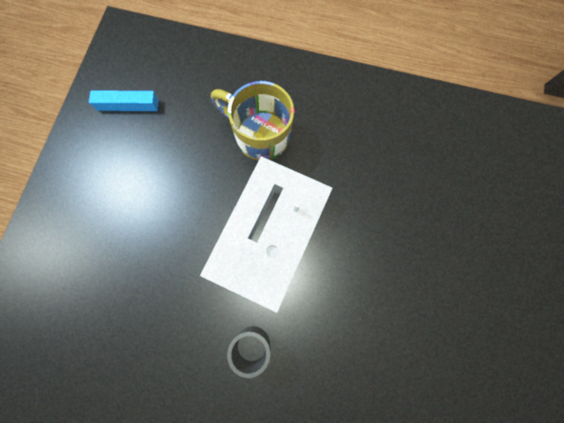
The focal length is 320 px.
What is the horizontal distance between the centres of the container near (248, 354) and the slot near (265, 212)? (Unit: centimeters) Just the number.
14
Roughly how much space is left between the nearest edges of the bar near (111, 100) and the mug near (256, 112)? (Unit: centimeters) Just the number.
8
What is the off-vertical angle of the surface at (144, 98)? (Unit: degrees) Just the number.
88
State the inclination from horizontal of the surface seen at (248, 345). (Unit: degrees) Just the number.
0
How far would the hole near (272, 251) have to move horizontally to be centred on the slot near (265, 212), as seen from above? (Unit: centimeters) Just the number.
4
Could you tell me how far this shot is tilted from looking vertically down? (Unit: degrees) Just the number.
13
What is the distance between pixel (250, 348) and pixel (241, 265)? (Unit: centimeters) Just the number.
9
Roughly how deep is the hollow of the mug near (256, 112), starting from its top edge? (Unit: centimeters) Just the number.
6
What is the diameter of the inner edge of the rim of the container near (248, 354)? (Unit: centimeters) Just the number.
3
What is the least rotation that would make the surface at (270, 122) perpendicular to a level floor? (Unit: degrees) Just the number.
90
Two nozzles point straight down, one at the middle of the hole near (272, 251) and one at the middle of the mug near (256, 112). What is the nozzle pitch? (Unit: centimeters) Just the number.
15
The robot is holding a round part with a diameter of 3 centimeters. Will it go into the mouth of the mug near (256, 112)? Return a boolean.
True
